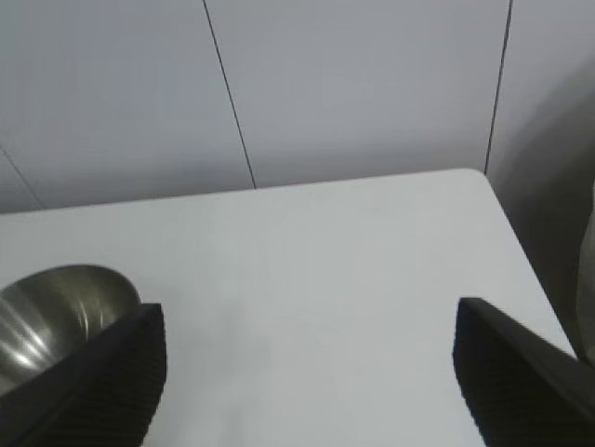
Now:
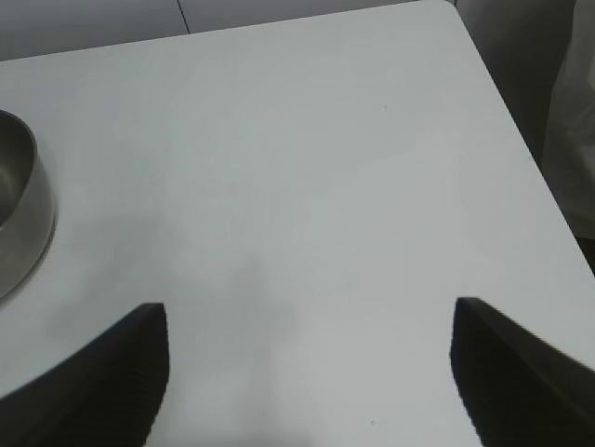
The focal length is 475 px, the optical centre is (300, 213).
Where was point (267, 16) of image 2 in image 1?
[321, 174]
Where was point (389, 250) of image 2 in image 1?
[430, 413]
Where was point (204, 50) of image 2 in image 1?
[268, 203]
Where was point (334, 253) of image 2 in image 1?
[381, 413]
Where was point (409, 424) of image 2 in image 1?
out of view
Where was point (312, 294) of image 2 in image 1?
out of view
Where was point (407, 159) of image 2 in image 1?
[445, 322]
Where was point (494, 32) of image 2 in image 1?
[520, 190]
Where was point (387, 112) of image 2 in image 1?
[426, 273]
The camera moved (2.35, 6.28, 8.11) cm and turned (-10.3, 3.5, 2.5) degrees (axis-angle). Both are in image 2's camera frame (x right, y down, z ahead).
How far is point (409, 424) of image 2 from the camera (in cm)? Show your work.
Same point in image 1: out of view, so can't triangulate
Depth by eye ≈ 28.5 cm
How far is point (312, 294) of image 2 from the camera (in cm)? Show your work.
Same point in image 1: out of view, so can't triangulate
Depth by eye ≈ 34.6 cm
